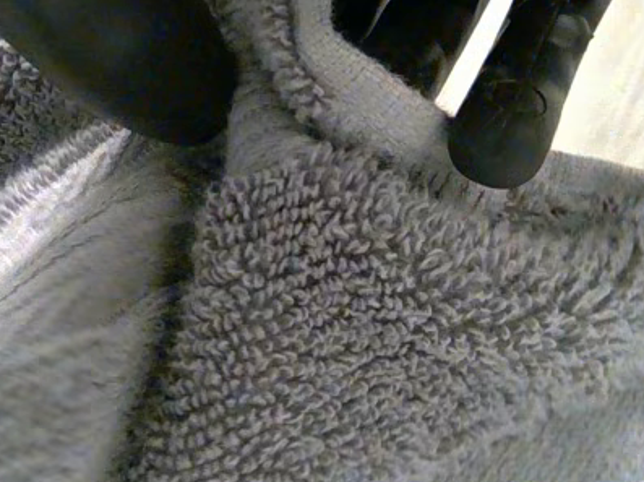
**Depth to the surface at (639, 72), please. Give it in cm.**
approximately 50.6 cm

**How far into the scene is the surface at (594, 153), counting from the camera? Give it in cm.**
approximately 52.7 cm

**Estimate how far from the lens the surface at (626, 41) is. Give it in cm.**
approximately 51.1 cm

**what's the real distance the surface at (626, 41) to the surface at (594, 153)
Give it in cm.**
approximately 9.3 cm

**Give me the range from the camera to the surface at (626, 112). Give it in cm.**
approximately 51.3 cm

